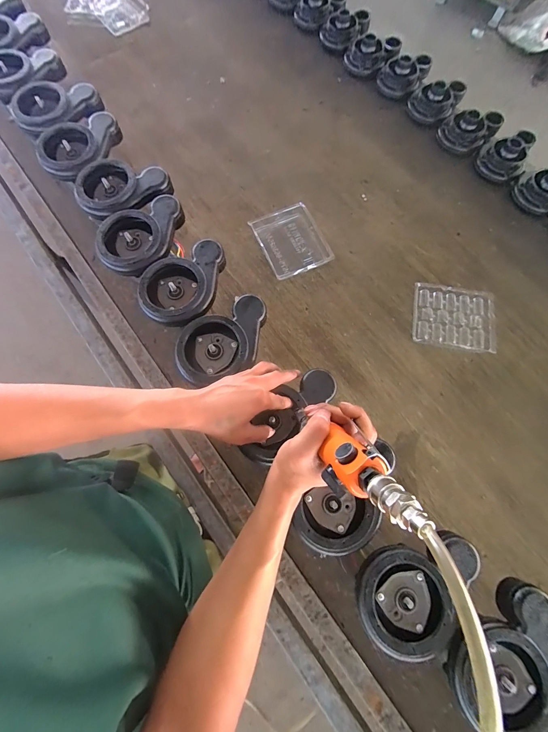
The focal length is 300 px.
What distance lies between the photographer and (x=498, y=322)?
0.686 meters

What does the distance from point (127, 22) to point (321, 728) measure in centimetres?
255.3

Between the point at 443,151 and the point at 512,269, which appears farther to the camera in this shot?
the point at 443,151

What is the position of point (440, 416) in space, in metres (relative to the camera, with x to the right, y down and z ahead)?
(0.347, 0.106, 0.626)

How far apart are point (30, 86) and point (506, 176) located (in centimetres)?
112.9

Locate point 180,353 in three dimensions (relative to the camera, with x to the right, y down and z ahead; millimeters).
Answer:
(-143, -19, 460)

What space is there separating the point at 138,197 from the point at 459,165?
2.785 feet

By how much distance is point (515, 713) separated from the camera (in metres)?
0.351

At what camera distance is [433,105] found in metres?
0.840

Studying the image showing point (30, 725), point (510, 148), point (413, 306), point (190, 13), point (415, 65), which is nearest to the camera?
point (30, 725)

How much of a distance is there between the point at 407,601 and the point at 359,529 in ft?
0.319

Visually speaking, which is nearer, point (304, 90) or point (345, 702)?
point (345, 702)

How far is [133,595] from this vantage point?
304mm

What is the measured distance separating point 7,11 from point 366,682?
5.168 ft

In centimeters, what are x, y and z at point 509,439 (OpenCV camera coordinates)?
(47.8, 15.0, 60.8)

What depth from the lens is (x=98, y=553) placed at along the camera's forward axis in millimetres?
285

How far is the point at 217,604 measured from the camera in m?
0.306

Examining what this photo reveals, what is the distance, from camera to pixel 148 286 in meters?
0.520

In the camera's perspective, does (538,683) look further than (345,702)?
No

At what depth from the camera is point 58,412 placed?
296 mm

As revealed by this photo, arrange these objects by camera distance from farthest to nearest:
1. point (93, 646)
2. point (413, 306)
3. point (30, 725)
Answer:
point (413, 306), point (93, 646), point (30, 725)

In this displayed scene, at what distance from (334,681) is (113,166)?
998mm

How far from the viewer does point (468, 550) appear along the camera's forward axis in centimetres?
39.4
